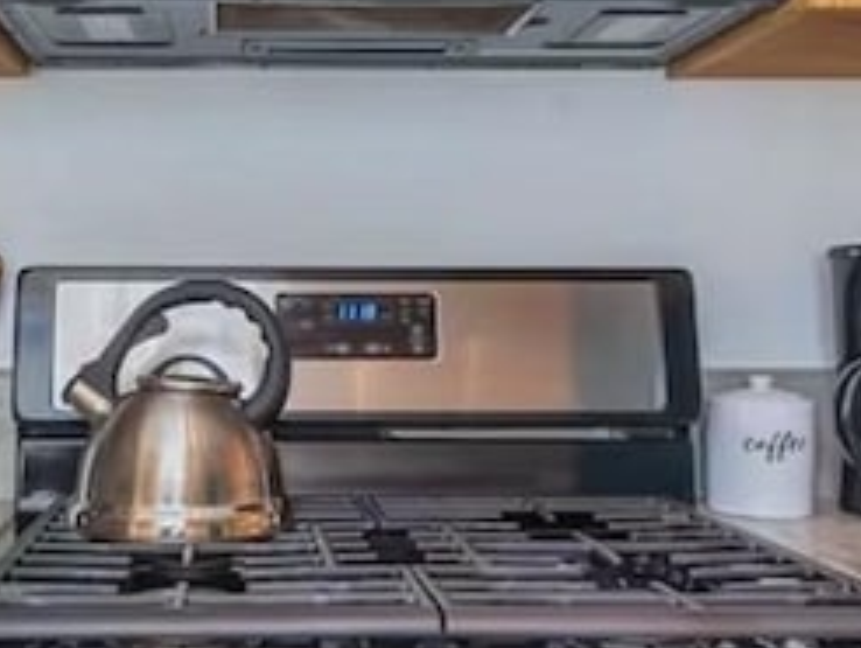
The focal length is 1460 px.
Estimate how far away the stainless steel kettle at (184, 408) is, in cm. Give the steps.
Edge pixels: (188, 279), (188, 549)
Real size ≈ 22.4 cm
Size in pixels = 549 − 279 = 270 px
Distance = focal length × real size / size in pixels = 1460 × 22.4 / 270 = 121.1 cm
